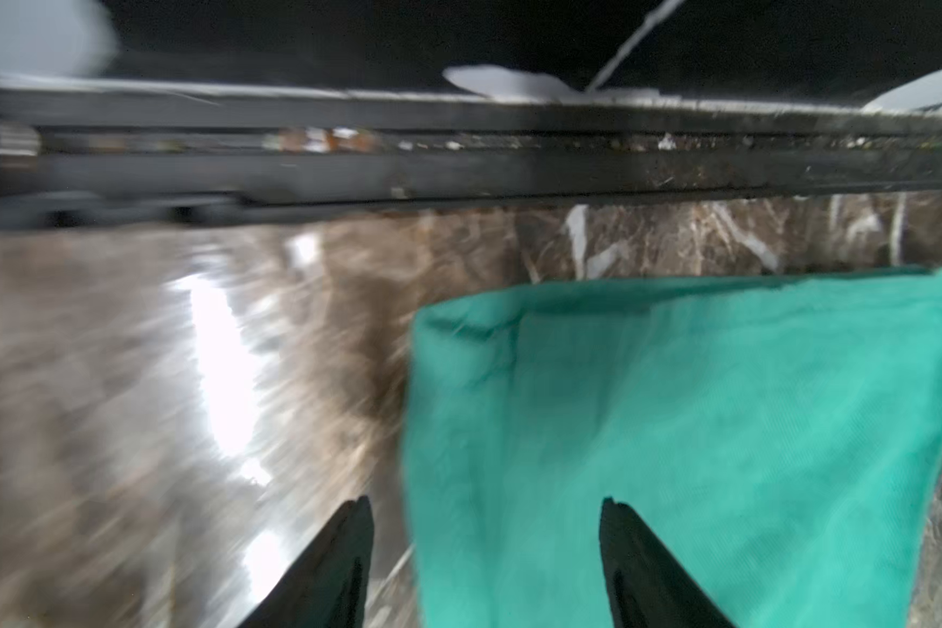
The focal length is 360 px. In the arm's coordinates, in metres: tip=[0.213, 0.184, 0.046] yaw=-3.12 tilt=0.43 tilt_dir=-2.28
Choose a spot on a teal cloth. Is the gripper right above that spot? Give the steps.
Teal cloth: at (745, 405)
Going straight down, the gripper lands at: (469, 457)
Gap right in the image ≈ 0.115 m
Gap up in the image ≈ 0.007 m
Image right, in the arm's axes = (cos(yaw), sin(yaw)) = (cos(-3.12), sin(-3.12)) = (-1.000, -0.022)
Image up, in the arm's axes = (-sin(yaw), cos(yaw)) = (0.022, -1.000)
Move = gap right × image right + gap up × image up = 0.115 × (-1.000, -0.022) + 0.007 × (0.022, -1.000) = (-0.115, -0.010) m
Target = tip + move = (0.213, 0.184) + (-0.115, -0.010) = (0.098, 0.174) m
Length of the move = √((-0.115)² + (-0.010)²) = 0.115 m
Lined up (within 0.02 m)? 0.115 ≥ 0.02, so no
